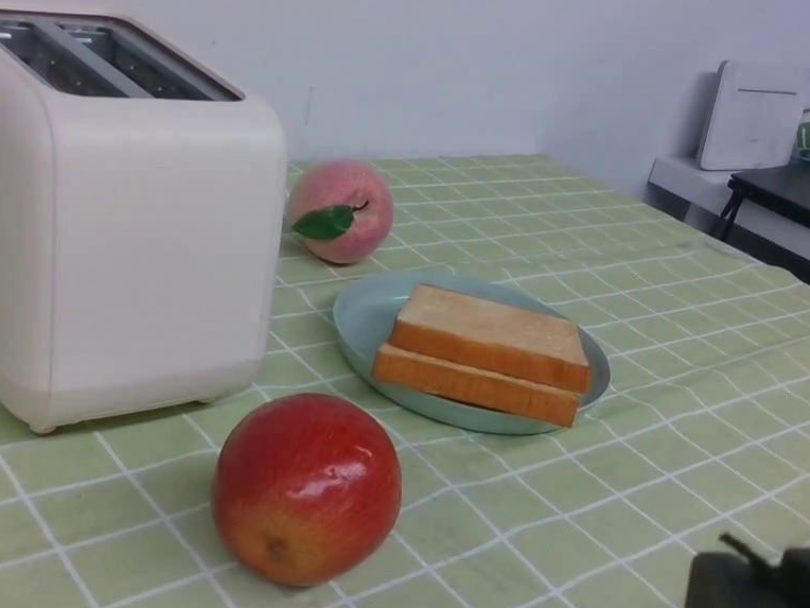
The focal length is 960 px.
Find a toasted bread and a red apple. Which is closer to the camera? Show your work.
Toasted bread: at (462, 329), depth ~ 56.0 cm
Red apple: at (306, 493), depth ~ 37.8 cm
Compare the depths: 37.8 < 56.0
Answer: red apple
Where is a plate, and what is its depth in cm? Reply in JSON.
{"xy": [368, 305], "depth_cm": 66.2}
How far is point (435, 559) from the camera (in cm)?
45.5
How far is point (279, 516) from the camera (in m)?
0.378
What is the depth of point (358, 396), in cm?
56.7
